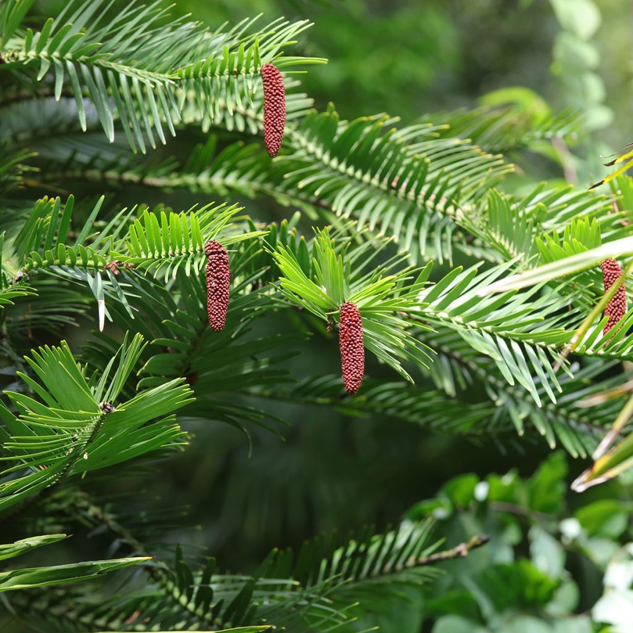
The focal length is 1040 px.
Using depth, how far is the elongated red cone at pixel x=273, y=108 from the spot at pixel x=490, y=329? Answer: 0.179m
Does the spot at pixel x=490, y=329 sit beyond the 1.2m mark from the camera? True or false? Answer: false
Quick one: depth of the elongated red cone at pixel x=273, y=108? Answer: 0.603m
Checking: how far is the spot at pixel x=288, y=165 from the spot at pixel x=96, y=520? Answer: 0.279m
